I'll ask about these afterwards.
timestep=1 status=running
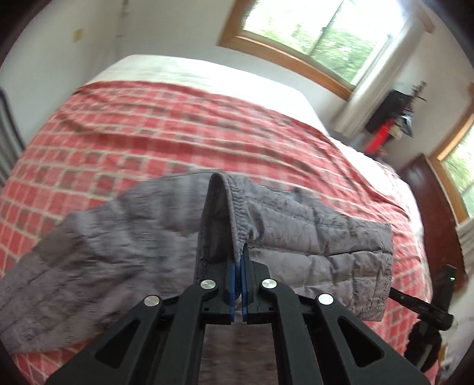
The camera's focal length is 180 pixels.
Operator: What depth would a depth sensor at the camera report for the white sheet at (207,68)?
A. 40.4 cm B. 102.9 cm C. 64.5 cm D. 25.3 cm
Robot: C
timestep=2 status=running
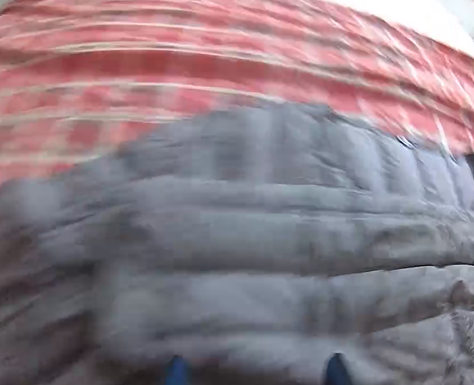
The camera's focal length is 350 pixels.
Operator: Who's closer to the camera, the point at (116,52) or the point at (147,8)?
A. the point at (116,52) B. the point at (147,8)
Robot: A
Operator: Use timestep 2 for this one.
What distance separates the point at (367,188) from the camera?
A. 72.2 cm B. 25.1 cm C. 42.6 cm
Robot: B
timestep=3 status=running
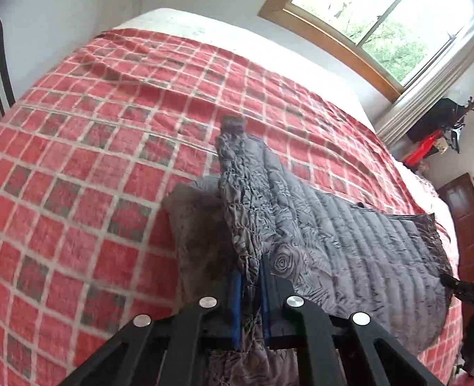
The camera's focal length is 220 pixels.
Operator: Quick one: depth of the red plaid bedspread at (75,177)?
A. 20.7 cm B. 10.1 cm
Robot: A
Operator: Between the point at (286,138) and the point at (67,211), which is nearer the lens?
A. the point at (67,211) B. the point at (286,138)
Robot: A
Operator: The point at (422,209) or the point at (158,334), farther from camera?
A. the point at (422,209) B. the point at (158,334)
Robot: A
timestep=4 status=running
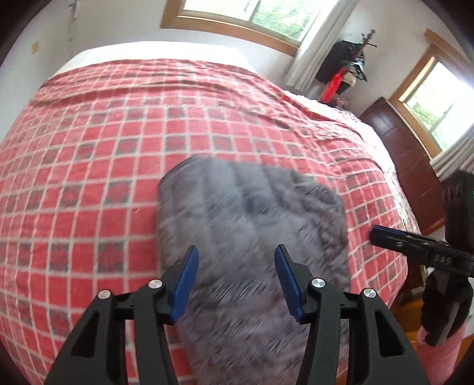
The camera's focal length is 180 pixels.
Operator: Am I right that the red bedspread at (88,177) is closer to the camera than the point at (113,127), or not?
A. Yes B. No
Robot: A
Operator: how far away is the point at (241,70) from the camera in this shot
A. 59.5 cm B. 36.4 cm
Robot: A
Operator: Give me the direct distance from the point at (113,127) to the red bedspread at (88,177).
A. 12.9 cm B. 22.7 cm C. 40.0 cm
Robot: A
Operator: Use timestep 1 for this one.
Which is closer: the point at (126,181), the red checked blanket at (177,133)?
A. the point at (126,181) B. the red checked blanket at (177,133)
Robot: A
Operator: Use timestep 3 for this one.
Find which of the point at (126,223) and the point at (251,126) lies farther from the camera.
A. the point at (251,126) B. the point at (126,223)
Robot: A
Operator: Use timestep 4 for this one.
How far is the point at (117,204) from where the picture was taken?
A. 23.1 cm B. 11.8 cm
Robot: A
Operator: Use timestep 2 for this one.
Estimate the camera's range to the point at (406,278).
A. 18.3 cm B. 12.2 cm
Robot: A
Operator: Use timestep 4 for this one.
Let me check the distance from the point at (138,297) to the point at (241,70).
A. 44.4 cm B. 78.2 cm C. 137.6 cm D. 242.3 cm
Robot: B
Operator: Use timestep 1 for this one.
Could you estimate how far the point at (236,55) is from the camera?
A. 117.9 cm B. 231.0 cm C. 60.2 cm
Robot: A
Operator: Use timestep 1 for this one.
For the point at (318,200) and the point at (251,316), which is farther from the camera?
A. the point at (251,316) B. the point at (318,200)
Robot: B
